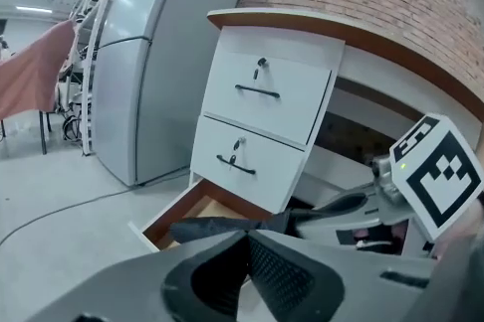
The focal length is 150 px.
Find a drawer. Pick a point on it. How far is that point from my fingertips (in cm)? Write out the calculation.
Where the fingertips would meet: pixel (253, 226), depth ≈ 11.0 cm
Drawer: pixel (267, 168), depth ≈ 36.2 cm
Forward = object depth - fingertip depth = 36.2 - 11.0 = 25.2 cm
Right of the fingertips ≈ 5.0 cm
Down from the fingertips ≈ -2.6 cm
Distance = sqrt(forward^2 + right^2 + down^2) = sqrt(25.2^2 + 5.0^2 + (-2.6)^2) = 25.8 cm
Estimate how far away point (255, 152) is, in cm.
36.6
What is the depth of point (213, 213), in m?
0.537
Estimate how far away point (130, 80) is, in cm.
45.7
